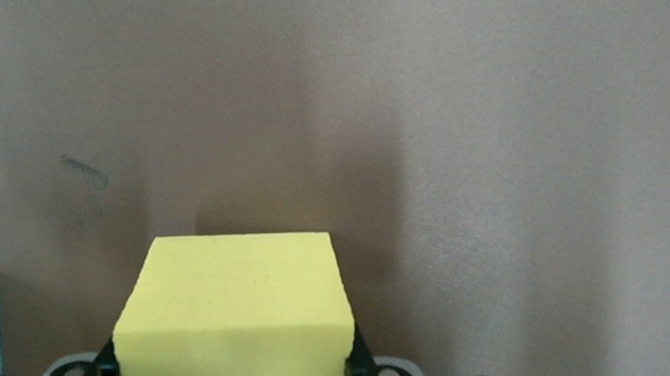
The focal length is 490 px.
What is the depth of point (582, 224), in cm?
16.4
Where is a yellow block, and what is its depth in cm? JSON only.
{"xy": [233, 334], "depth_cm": 12.3}
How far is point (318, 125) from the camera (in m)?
0.170
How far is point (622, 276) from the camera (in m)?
0.165
